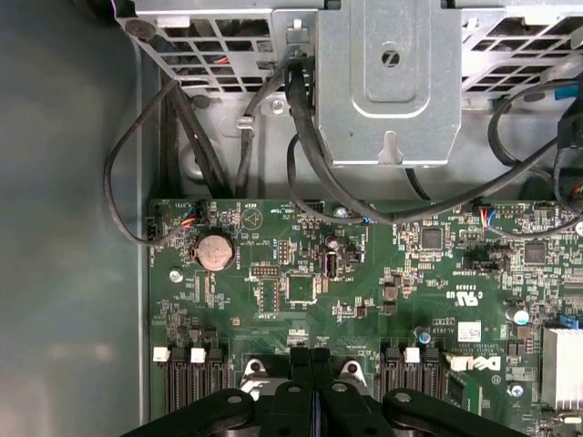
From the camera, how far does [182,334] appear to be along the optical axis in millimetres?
211

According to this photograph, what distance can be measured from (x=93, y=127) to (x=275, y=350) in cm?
14.9

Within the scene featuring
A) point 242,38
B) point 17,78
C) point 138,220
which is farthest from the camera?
point 138,220

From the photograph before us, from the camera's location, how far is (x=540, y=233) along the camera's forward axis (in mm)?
190

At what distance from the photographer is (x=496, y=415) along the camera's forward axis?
20.6 cm

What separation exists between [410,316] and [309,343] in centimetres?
6.0

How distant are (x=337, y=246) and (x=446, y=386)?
0.321ft

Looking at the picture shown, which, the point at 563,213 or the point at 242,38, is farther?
the point at 563,213

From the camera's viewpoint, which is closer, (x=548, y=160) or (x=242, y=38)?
(x=242, y=38)

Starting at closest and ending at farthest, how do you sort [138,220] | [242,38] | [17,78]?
[17,78] → [242,38] → [138,220]

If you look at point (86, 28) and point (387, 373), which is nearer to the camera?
point (86, 28)

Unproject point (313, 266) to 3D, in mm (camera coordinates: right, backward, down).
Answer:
(14, -207, 25)

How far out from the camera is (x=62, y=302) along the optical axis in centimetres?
13.9

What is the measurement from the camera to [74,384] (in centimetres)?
14.6

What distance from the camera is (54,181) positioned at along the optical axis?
0.135 meters

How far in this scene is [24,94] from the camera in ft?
0.392

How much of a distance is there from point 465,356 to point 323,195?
11.5 cm

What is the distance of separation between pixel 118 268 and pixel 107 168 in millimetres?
51

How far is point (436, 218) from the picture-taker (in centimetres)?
20.4

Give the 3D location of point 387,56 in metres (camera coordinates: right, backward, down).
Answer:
(0.033, -0.122, -0.056)

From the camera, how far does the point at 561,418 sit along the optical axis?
20.3cm

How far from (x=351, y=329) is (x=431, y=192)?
94 millimetres

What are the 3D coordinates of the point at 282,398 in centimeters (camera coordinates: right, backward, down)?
(-0.2, -10.5, 5.1)
